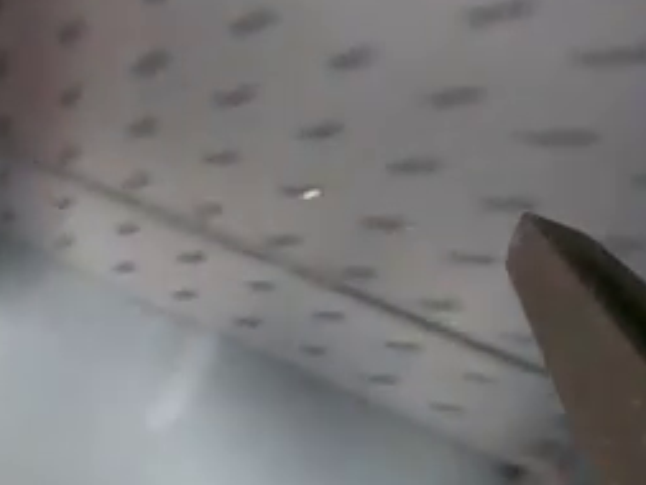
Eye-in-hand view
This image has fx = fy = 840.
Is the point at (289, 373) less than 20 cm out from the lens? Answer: No
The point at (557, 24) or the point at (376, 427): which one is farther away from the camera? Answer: point at (376, 427)
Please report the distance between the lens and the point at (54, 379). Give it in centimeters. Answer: 30.7
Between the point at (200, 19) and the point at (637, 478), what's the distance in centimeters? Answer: 14.8
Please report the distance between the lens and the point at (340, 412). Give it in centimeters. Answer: 32.8
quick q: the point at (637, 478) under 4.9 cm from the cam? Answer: No
